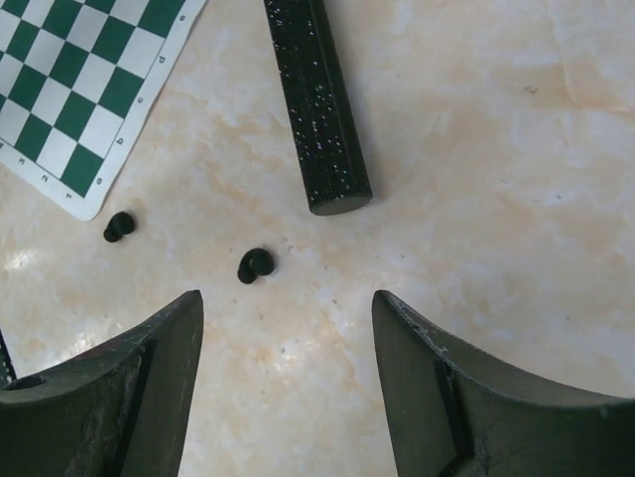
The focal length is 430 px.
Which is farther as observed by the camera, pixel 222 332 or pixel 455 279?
pixel 222 332

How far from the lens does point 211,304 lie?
0.301m

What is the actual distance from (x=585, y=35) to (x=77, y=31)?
402 millimetres

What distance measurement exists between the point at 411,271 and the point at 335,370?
77mm

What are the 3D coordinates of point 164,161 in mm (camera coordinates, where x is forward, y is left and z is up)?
(331, 120, 60)

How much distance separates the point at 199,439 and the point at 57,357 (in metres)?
0.147

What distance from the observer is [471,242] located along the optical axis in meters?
0.253

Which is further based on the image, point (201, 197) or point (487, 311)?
point (201, 197)

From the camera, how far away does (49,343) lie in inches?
13.56

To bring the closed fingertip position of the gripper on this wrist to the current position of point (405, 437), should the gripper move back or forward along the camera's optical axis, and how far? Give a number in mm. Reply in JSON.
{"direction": "back", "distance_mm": 42}

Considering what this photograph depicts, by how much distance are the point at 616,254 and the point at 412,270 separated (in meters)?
0.106

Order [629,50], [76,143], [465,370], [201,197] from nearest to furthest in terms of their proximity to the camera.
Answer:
[465,370] < [629,50] < [201,197] < [76,143]

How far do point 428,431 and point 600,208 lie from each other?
20.3 centimetres

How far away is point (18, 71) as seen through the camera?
0.401 metres

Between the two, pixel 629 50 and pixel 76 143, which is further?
pixel 76 143

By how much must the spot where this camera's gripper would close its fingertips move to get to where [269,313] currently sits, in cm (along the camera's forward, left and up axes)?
(13.8, 2.2, -2.9)

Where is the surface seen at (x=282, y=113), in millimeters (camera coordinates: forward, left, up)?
(304, 25, 88)

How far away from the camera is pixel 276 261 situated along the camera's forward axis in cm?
29.0

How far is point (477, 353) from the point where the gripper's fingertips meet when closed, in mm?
71

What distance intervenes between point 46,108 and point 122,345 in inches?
15.05

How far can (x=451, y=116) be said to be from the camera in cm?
26.6

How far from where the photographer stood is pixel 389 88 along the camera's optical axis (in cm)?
28.2

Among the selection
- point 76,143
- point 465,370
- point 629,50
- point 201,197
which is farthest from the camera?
point 76,143

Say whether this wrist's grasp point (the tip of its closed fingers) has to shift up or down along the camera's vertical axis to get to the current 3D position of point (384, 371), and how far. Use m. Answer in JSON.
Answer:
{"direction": "down", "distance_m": 0.018}

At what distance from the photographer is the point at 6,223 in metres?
0.381

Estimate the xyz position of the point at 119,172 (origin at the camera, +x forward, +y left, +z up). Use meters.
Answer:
(0.344, 0.162, 0.054)

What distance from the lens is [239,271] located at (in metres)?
0.288
